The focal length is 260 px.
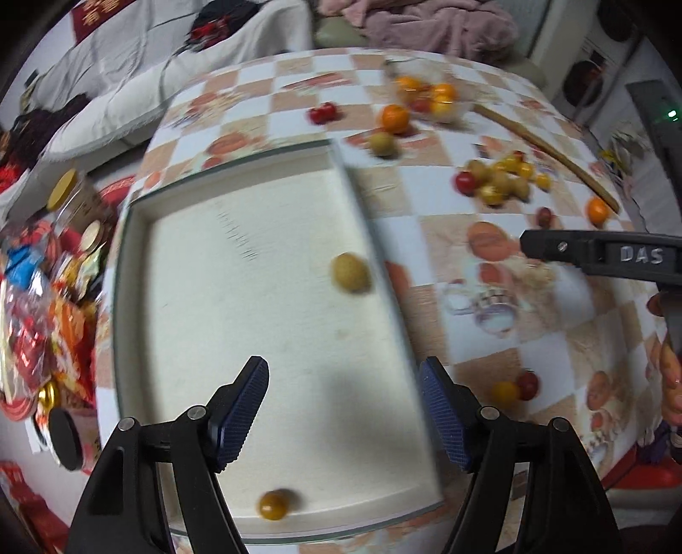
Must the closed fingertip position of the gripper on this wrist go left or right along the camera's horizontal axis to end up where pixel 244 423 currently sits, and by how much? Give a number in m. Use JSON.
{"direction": "left", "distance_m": 0.035}

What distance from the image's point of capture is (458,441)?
0.209 feet

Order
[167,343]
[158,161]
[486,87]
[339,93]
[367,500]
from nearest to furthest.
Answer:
[367,500] → [167,343] → [158,161] → [339,93] → [486,87]

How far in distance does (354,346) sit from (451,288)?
0.089m

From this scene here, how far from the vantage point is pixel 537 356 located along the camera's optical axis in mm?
175

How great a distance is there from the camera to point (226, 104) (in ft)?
0.939

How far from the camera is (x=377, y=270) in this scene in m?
0.165

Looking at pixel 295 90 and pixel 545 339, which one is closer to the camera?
pixel 545 339

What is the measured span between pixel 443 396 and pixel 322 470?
0.116 m

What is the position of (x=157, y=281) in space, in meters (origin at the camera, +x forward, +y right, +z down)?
(0.191, -0.165, -0.009)

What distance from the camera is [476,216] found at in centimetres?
21.8

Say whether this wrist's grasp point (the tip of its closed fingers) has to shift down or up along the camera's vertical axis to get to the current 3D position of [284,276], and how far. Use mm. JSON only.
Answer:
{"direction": "up", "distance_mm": 46}

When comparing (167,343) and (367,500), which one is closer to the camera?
(367,500)

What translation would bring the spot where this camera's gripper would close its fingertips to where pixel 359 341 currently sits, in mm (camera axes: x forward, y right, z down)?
(47, 12, 0)

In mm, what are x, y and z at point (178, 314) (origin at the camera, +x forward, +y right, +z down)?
(181, -132, 19)

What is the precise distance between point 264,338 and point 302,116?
261mm

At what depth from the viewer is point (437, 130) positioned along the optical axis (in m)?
0.261

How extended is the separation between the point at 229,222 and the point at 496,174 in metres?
0.261

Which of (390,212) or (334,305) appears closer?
(334,305)

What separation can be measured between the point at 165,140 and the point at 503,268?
0.445 m

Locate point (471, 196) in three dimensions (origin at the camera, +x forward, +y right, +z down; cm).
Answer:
(22.6, 12.6, -9.3)

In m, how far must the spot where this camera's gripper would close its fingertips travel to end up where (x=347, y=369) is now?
0.045

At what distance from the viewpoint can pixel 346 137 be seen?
25.1 cm

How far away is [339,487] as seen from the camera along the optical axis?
14.3cm

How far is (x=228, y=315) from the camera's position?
181mm

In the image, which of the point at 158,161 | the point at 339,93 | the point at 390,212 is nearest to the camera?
the point at 390,212

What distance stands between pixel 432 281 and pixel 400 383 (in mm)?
82
